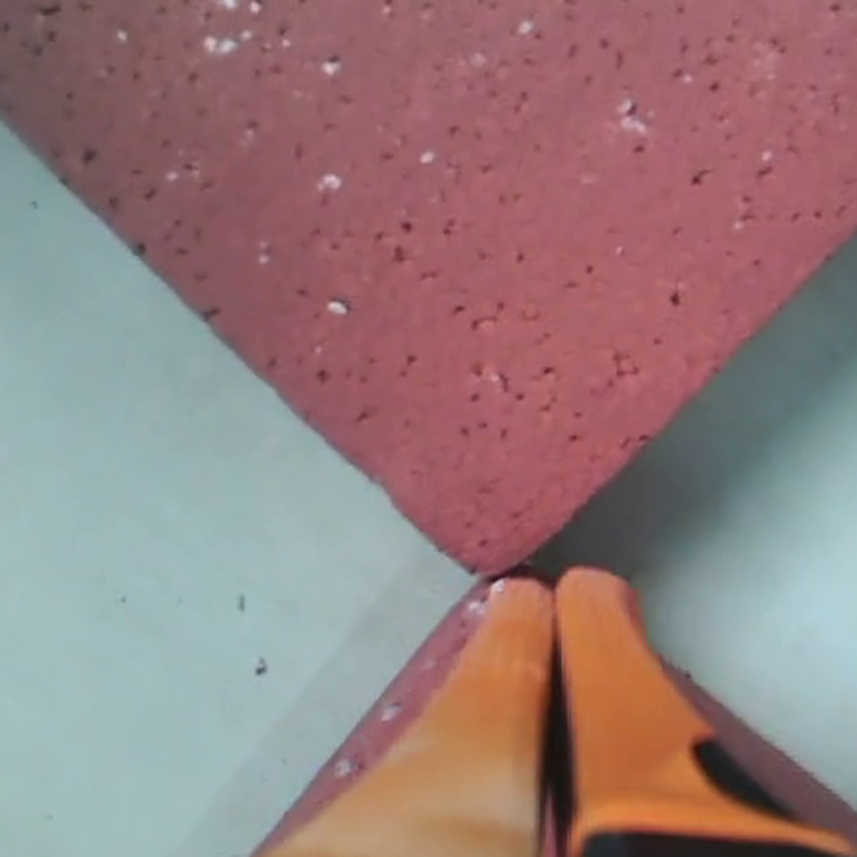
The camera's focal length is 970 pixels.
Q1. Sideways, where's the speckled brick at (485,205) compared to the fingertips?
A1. left 12 mm

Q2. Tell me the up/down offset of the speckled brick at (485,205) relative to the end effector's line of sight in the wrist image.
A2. up 44 mm

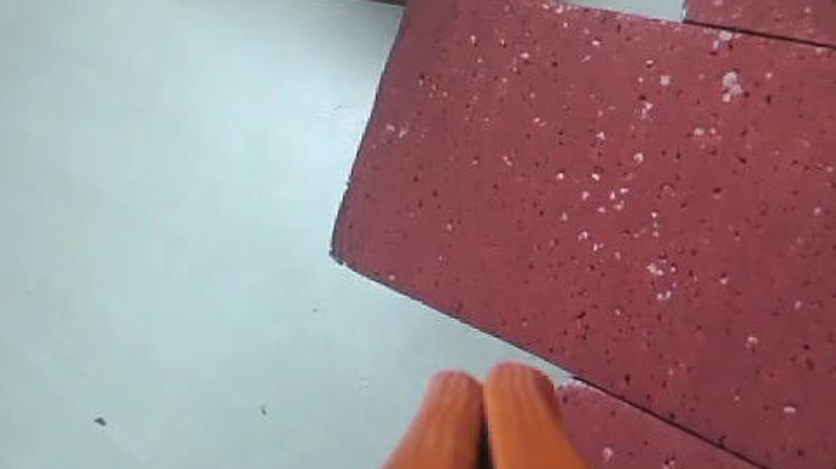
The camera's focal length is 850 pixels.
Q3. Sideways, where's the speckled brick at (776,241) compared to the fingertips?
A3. right 84 mm

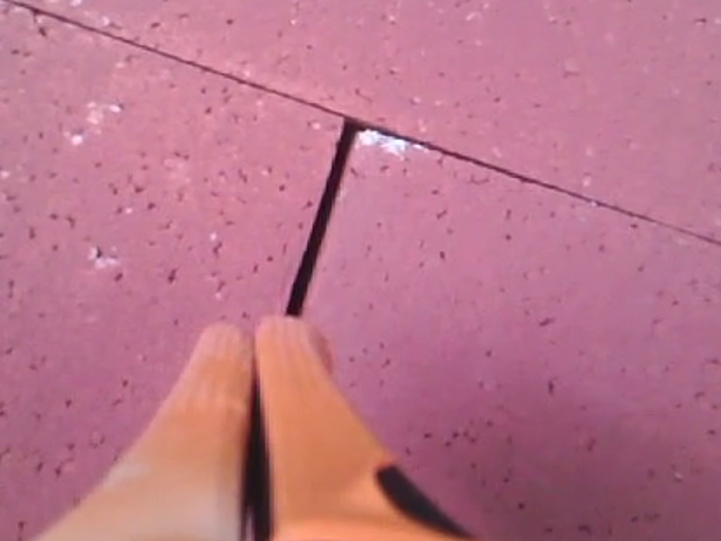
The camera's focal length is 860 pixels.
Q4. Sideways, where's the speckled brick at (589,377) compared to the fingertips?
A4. right 72 mm

